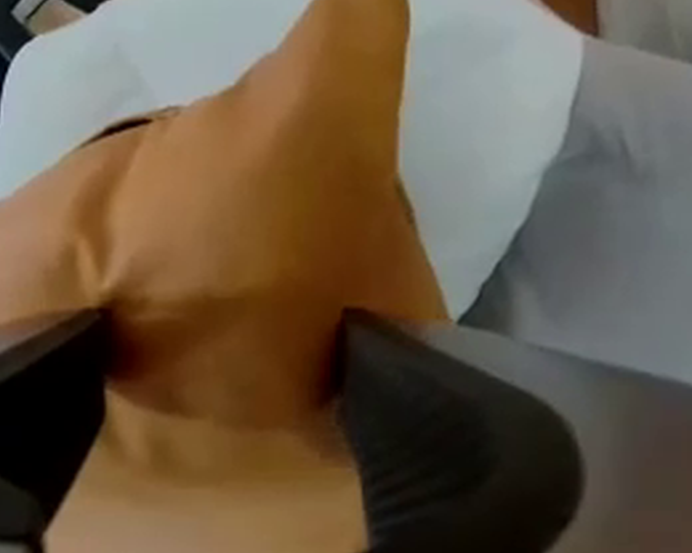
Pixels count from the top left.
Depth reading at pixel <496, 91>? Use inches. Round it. ~6 inches
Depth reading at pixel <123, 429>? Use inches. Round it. ~4 inches
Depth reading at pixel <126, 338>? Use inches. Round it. ~3 inches
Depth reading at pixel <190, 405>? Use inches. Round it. ~4 inches
